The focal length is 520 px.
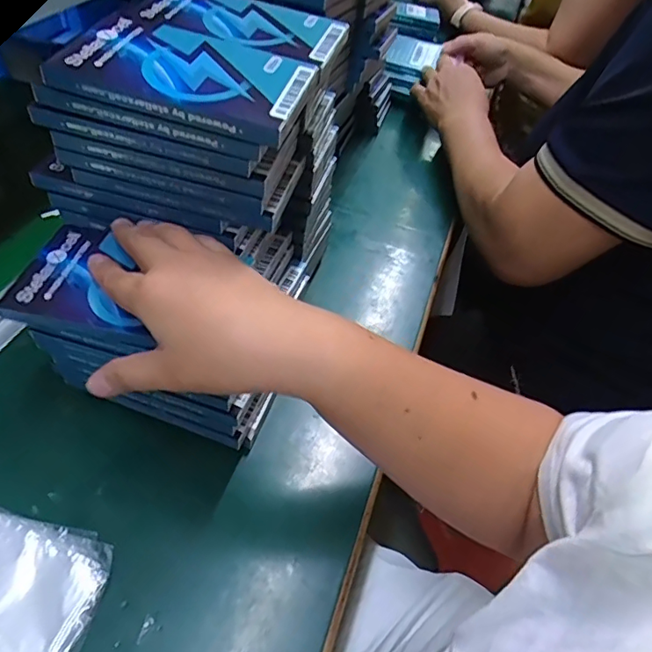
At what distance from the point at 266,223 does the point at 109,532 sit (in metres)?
0.215

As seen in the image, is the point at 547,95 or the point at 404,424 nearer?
the point at 404,424

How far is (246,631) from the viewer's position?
11.55 inches

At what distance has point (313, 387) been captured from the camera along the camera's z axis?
0.258m

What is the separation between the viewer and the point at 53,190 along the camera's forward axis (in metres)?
0.351

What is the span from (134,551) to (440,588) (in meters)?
0.326

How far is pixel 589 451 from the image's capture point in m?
0.254

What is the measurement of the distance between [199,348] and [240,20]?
0.233 m

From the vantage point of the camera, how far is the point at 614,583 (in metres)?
0.202

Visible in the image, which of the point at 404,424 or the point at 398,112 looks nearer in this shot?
the point at 404,424

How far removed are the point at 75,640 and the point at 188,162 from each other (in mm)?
267

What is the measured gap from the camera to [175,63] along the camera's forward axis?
291mm

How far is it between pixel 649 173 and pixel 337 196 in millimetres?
313

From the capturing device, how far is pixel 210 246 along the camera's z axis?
305mm

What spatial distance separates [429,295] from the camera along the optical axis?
48.9 centimetres

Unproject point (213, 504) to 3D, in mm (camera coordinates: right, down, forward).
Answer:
(-74, 118, 344)

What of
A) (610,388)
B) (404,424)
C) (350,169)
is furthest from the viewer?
(610,388)

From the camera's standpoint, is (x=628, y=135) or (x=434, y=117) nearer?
(x=628, y=135)

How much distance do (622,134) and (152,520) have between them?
16.64 inches

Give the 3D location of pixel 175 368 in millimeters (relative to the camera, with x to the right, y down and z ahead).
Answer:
(-75, 21, 260)

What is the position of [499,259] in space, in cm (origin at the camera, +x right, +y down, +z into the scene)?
(16.8, -6.4, 49.7)

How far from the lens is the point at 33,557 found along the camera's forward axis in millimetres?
294

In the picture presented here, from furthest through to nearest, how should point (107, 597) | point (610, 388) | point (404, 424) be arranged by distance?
1. point (610, 388)
2. point (107, 597)
3. point (404, 424)
